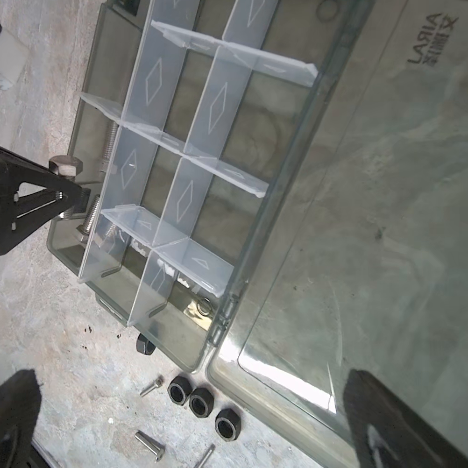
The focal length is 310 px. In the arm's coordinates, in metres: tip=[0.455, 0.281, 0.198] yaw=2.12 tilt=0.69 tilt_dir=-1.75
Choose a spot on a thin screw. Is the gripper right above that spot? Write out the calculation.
Thin screw: at (153, 445)
Going straight down, the gripper lands at: (304, 269)
Offset right in the picture ≈ -0.159 m
Offset up in the picture ≈ -0.202 m
Picture right, in the arm's axes = (cos(yaw), sin(yaw)) = (cos(2.12), sin(2.12)) = (-0.522, 0.853)
Picture up, in the arm's axes = (-sin(yaw), cos(yaw)) = (-0.853, -0.522)
Move = offset right · picture right + offset up · picture up = -0.159 · (-0.522, 0.853) + (-0.202) · (-0.853, -0.522) = (0.255, -0.030) m
New position = tip + move = (0.455, 0.281) + (0.255, -0.030) = (0.710, 0.251) m
Distance to move = √(0.255² + (-0.030)²) = 0.257 m
Lined up (within 0.02 m)? 0.257 ≥ 0.02, so no
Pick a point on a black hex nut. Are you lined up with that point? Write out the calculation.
Black hex nut: at (200, 399)
Going straight down, the gripper lands at: (304, 269)
Offset right in the picture ≈ -0.093 m
Offset up in the picture ≈ -0.126 m
Picture right, in the arm's axes = (cos(yaw), sin(yaw)) = (cos(2.12), sin(2.12)) = (-0.522, 0.853)
Picture up, in the arm's axes = (-sin(yaw), cos(yaw)) = (-0.853, -0.522)
Move = offset right · picture right + offset up · picture up = -0.093 · (-0.522, 0.853) + (-0.126) · (-0.853, -0.522) = (0.156, -0.014) m
New position = tip + move = (0.455, 0.281) + (0.156, -0.014) = (0.611, 0.267) m
Distance to move = √(0.156² + (-0.014)²) = 0.157 m
Lined up (within 0.02 m)? 0.157 ≥ 0.02, so no
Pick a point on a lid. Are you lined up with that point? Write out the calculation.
Lid: at (449, 266)
Going straight down, the gripper lands at: (304, 269)
Offset right in the picture ≈ 0.088 m
Offset up in the picture ≈ 0.011 m
Picture right, in the arm's axes = (cos(yaw), sin(yaw)) = (cos(2.12), sin(2.12)) = (-0.522, 0.853)
Picture up, in the arm's axes = (-sin(yaw), cos(yaw)) = (-0.853, -0.522)
Move = offset right · picture right + offset up · picture up = 0.088 · (-0.522, 0.853) + 0.011 · (-0.853, -0.522) = (-0.055, 0.069) m
New position = tip + move = (0.455, 0.281) + (-0.055, 0.069) = (0.400, 0.350) m
Distance to move = √((-0.055)² + 0.069²) = 0.088 m
Lined up (within 0.02 m)? 0.088 ≥ 0.02, so no
